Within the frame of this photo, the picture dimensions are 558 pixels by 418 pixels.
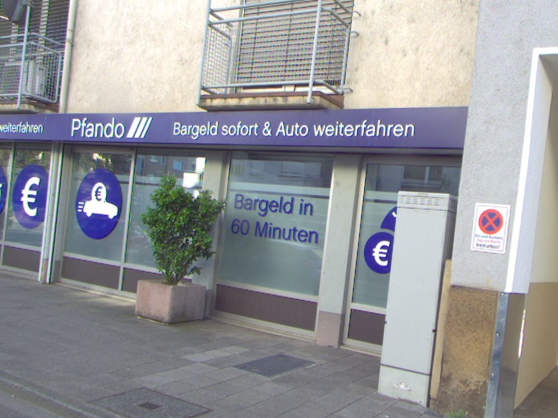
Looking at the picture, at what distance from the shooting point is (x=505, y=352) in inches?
167

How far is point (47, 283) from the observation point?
10.1 metres

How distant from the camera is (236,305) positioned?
7.82 metres

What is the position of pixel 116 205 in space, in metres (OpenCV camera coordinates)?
(-2.70, -0.03, 9.53)

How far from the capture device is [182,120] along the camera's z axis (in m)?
8.04

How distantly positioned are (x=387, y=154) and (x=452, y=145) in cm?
96

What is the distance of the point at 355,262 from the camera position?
268 inches

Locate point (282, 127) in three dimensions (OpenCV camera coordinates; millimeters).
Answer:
(65, -989, 7005)

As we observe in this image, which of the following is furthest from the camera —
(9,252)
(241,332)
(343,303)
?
(9,252)

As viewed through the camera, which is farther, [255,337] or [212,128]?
[212,128]

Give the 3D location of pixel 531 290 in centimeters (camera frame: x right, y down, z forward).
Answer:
(227, 70, 457)

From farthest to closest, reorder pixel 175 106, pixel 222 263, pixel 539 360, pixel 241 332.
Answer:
pixel 175 106, pixel 222 263, pixel 241 332, pixel 539 360

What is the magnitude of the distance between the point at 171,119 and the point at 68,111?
312 centimetres

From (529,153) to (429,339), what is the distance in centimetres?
179

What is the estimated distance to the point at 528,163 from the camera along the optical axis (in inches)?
170

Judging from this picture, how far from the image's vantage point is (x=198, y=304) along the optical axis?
7.65 meters

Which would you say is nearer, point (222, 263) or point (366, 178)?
point (366, 178)

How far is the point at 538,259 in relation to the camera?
16.3 feet

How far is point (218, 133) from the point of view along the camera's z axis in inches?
300

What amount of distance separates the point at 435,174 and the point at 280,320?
3154 millimetres

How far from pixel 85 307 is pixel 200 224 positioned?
2245 millimetres

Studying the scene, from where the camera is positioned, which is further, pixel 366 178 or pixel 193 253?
pixel 193 253

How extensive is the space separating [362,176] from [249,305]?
2429 mm
